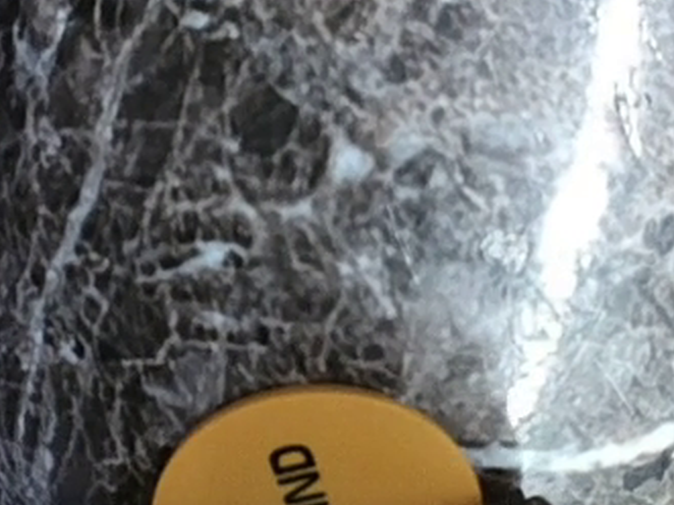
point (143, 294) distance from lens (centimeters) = 9
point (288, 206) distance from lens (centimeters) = 9
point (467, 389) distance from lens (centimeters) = 10
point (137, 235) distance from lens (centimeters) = 9
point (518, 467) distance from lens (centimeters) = 10
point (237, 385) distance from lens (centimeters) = 9
